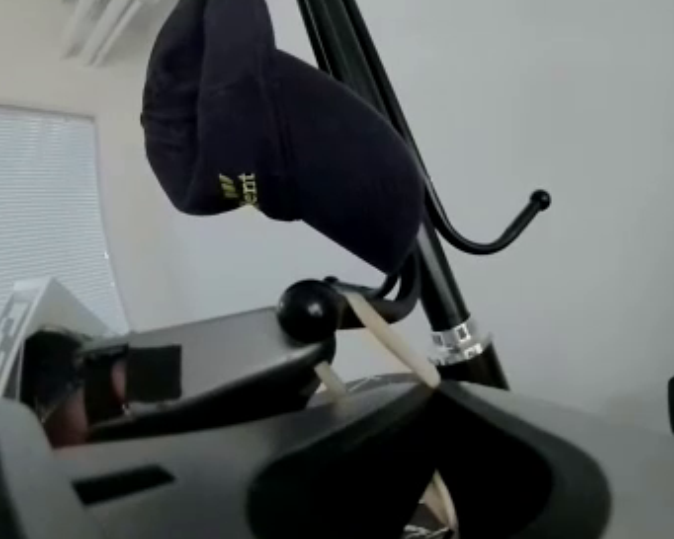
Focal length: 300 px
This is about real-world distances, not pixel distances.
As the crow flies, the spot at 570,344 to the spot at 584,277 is 191 millimeters.
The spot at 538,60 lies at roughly 507 millimeters from the camera.
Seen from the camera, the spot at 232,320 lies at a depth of 113 millimeters.
